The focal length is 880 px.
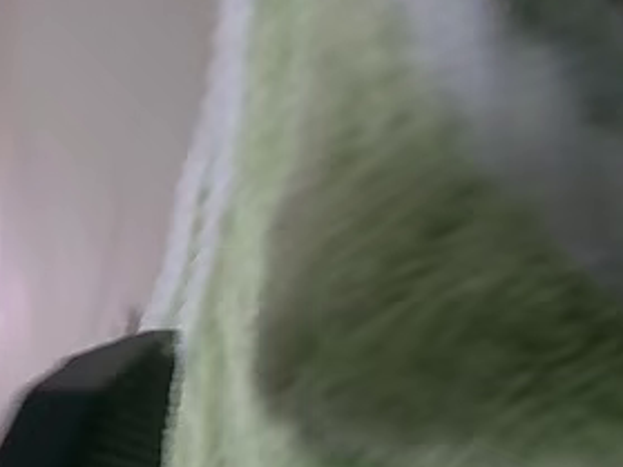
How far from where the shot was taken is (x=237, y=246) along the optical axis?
142 millimetres

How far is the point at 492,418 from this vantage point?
0.08 metres

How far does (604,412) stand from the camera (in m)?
0.07

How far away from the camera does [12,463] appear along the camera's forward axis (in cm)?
7.0

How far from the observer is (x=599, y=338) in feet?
0.24
